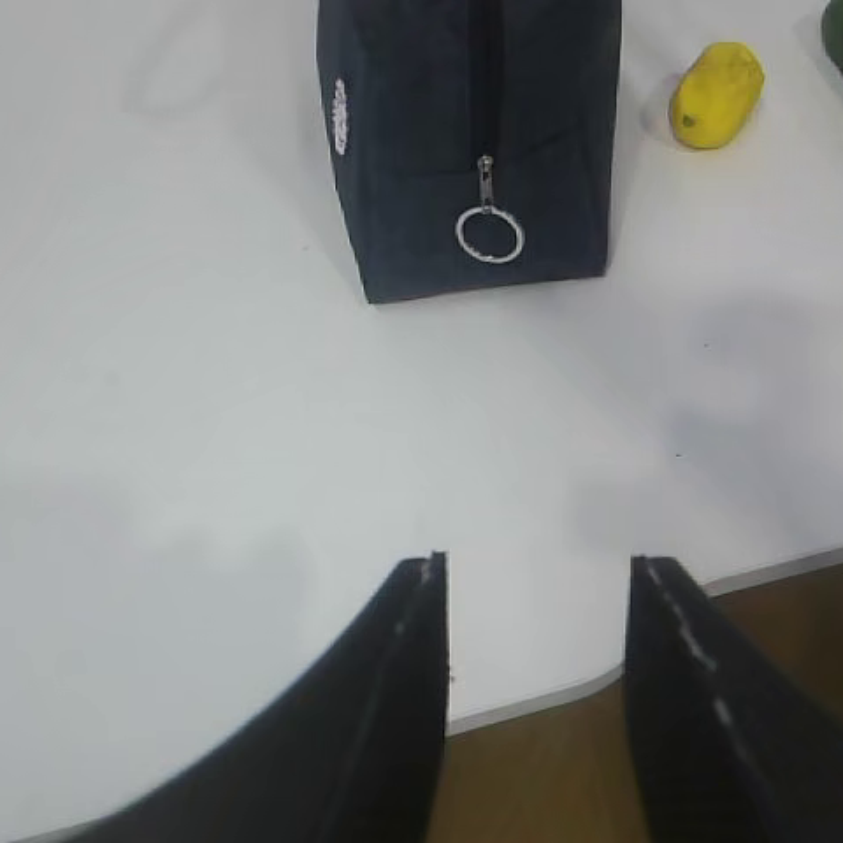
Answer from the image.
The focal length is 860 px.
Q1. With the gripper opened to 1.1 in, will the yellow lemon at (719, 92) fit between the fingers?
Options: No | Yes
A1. No

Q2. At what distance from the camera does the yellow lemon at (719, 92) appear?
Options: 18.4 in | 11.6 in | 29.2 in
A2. 18.4 in

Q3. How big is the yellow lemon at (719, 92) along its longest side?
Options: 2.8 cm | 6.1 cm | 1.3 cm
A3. 6.1 cm

